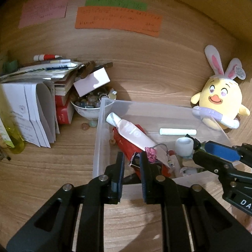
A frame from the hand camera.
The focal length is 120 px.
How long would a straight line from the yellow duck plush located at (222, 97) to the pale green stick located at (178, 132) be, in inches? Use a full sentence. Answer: A straight line from the yellow duck plush located at (222, 97) to the pale green stick located at (178, 132) would be 7.1 inches long.
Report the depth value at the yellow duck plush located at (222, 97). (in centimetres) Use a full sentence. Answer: From the viewpoint of this photo, the yellow duck plush located at (222, 97) is 25.2 centimetres away.
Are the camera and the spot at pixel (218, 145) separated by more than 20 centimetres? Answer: no
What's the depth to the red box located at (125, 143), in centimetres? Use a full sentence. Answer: The red box located at (125, 143) sits 19.8 centimetres from the camera.
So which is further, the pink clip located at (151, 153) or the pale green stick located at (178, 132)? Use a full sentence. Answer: Of the pink clip located at (151, 153) and the pale green stick located at (178, 132), the one sitting further away is the pale green stick.
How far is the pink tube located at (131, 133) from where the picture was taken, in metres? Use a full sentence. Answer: The distance from the camera to the pink tube located at (131, 133) is 0.206 metres.
